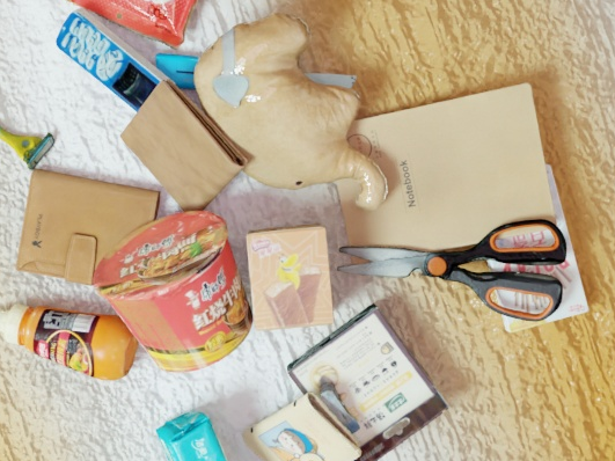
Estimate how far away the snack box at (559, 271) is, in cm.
108.3
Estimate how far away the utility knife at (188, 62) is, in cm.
107.1
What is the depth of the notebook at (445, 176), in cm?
106.6
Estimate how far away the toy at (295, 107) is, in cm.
104.2
